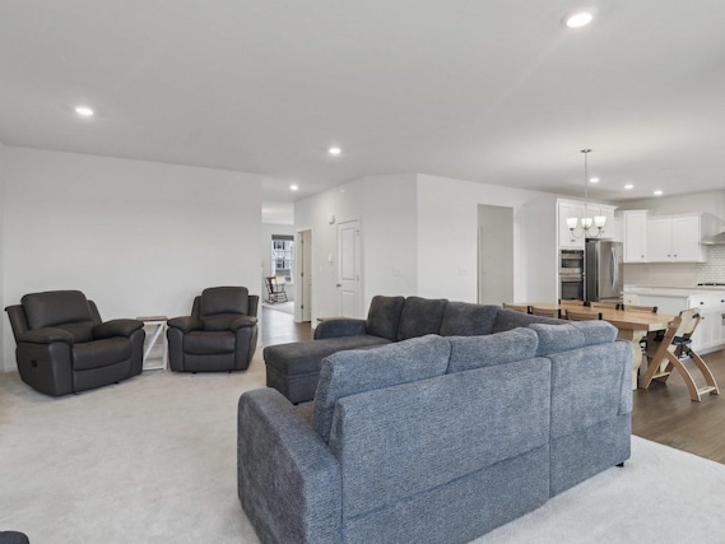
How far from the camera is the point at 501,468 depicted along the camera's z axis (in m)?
1.87

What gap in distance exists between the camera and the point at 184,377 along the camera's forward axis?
444cm

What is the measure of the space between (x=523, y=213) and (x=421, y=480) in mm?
6876

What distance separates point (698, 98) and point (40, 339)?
6.23 m

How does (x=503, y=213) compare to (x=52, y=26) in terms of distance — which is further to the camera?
(x=503, y=213)

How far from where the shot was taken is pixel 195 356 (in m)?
4.50

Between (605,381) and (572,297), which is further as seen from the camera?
(572,297)

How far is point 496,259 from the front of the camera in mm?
7831

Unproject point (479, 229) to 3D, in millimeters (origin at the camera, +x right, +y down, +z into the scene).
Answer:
(2361, -849, 8091)

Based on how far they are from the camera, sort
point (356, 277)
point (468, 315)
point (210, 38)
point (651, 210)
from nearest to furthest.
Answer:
point (210, 38), point (468, 315), point (356, 277), point (651, 210)

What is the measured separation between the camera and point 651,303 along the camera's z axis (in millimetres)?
5738

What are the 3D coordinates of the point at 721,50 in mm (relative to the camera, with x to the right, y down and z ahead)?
(2380, -1469, 2671)

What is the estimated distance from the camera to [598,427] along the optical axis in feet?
7.66

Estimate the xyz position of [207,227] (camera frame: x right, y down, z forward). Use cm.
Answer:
(-230, -66, 589)

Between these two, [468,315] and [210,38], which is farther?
[468,315]

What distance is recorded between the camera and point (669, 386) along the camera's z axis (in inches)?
165

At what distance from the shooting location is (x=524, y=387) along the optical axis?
1.96m

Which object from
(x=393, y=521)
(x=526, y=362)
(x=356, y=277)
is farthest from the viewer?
(x=356, y=277)

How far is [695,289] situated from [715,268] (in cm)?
154

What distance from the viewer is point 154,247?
18.2 ft

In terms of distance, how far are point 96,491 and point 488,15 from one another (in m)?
3.49

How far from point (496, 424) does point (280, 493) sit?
99 cm

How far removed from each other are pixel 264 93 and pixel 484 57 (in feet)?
5.80
